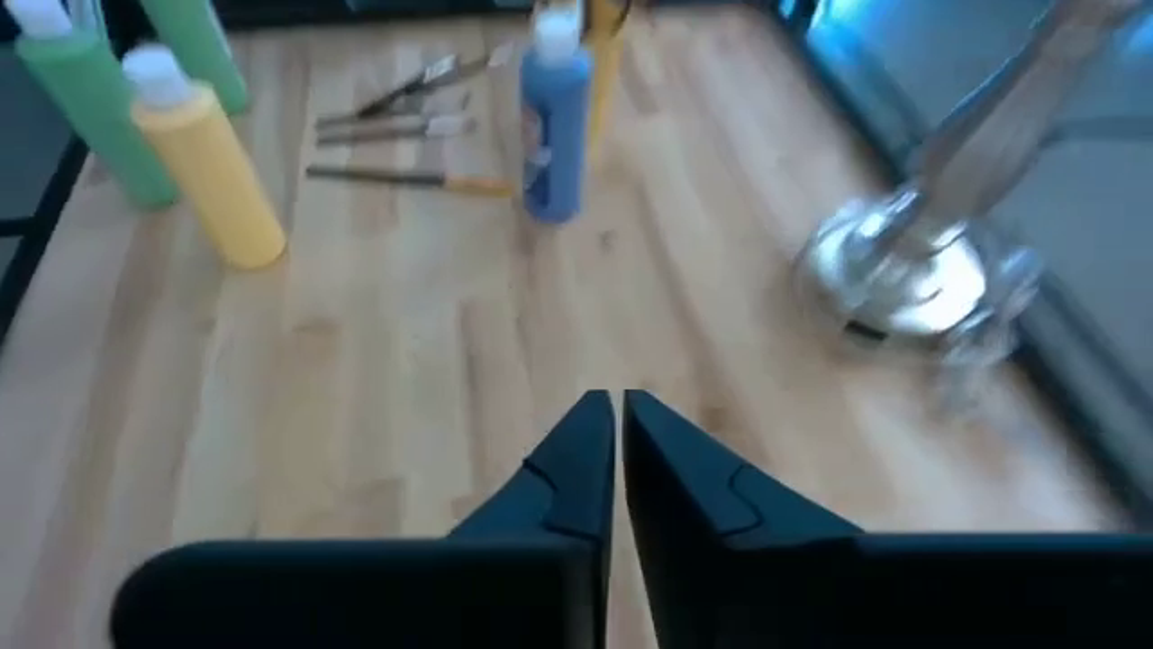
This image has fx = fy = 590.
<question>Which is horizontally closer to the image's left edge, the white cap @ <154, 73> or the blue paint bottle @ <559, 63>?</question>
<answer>the white cap</answer>
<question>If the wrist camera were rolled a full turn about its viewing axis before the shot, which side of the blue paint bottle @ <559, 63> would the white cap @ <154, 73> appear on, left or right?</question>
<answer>left</answer>
